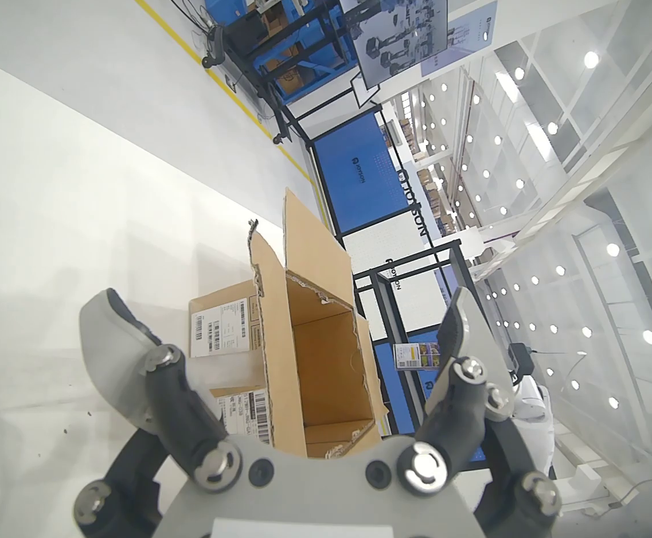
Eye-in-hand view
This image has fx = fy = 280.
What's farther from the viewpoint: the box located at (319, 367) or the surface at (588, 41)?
surface at (588, 41)

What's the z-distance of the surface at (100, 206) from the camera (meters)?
0.312

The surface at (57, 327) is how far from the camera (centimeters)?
23.6

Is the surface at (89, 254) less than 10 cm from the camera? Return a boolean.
False

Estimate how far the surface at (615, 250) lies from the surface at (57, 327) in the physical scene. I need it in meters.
6.636

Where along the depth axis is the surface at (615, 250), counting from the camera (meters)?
4.411

